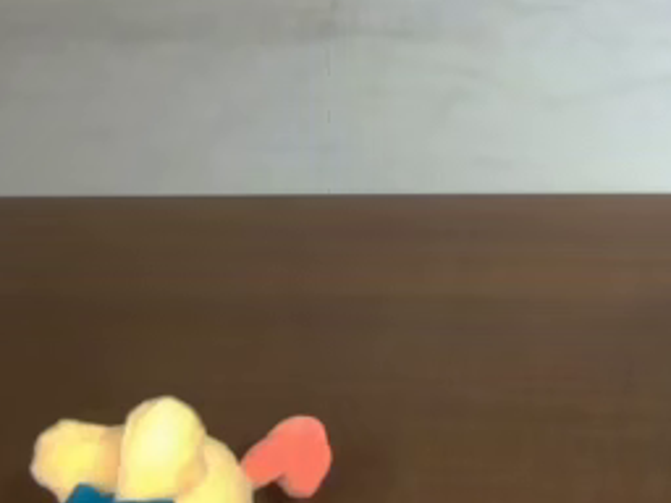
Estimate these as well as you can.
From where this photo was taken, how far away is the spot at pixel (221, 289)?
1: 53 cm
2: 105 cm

1

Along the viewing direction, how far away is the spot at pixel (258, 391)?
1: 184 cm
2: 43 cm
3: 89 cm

2

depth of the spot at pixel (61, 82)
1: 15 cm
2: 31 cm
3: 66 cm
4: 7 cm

3

